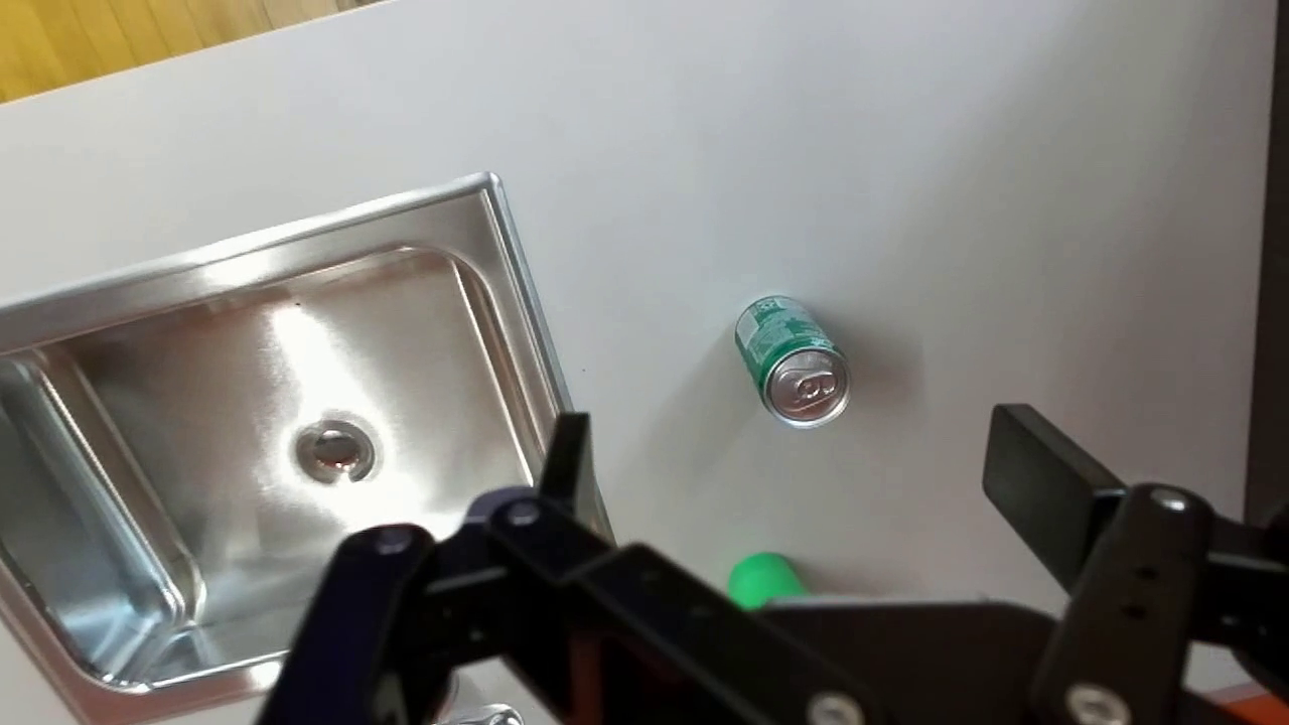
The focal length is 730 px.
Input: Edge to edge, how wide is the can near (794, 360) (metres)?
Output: Probably around 0.052 metres.
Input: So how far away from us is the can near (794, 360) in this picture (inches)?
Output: It's 17.3 inches away.
